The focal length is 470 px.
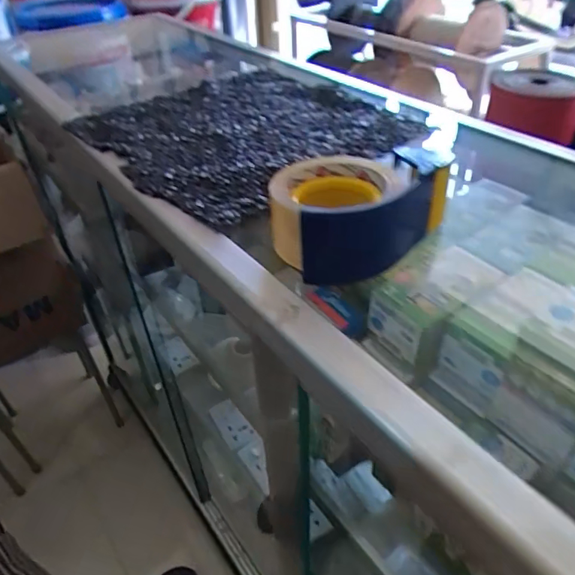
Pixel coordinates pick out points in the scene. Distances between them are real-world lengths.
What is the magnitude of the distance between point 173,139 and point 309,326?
1.140 ft

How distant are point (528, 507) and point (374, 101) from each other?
0.546m

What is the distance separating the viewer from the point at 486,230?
1.667ft

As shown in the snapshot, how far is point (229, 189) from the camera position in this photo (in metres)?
0.462

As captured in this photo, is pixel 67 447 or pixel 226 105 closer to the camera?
pixel 226 105

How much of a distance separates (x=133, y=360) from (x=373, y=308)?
139.9 cm

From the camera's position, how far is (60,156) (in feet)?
3.205

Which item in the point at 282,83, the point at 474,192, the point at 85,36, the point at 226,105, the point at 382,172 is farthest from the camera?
the point at 85,36

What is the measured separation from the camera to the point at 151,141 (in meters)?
0.557

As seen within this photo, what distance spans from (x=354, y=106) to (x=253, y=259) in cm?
34.4

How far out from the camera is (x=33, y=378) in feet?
5.792

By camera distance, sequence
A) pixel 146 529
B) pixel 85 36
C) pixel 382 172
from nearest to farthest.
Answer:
pixel 382 172, pixel 85 36, pixel 146 529

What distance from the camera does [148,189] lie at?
0.463m

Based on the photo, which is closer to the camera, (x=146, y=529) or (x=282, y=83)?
(x=282, y=83)

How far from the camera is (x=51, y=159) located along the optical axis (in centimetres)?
102.3

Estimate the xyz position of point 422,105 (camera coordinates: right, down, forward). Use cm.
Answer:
(18.3, -24.7, 64.2)

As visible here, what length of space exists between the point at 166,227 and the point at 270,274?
12.4 cm

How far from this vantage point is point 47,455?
1696 mm

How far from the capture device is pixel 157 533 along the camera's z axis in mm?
1631

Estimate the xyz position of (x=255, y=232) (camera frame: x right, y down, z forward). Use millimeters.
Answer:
(-27, -46, 395)

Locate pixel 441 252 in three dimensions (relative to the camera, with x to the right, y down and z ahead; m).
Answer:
(0.157, -0.036, 0.484)

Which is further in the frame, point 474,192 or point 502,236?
point 474,192

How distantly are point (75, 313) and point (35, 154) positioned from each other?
399 mm
